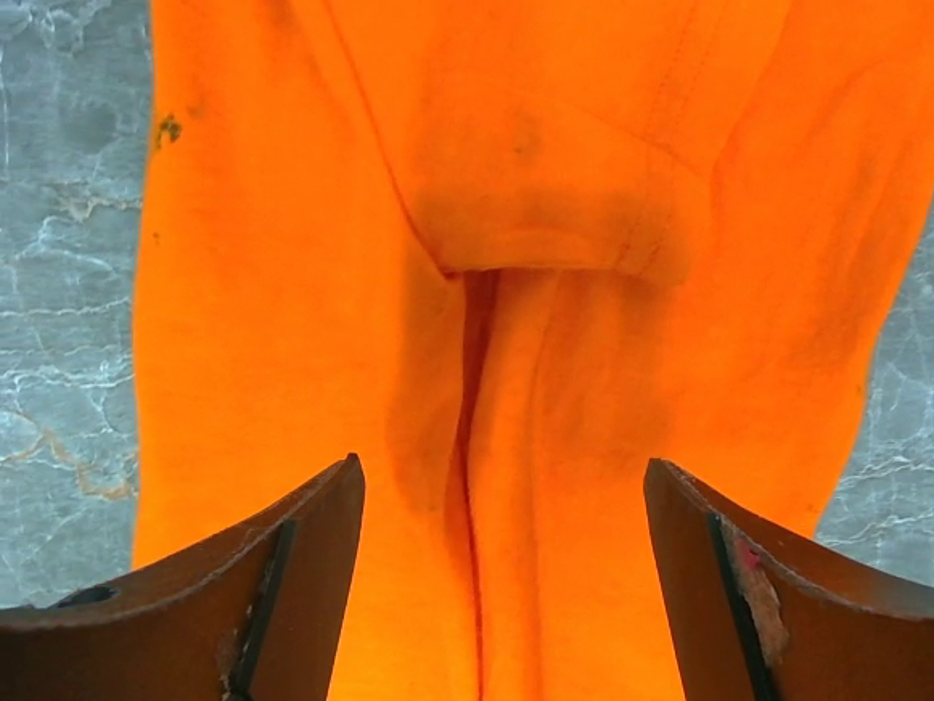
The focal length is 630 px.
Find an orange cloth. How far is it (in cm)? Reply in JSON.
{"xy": [508, 250], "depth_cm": 15.2}
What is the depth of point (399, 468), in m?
0.17
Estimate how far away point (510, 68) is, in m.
0.14
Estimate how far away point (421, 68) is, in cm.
14.3
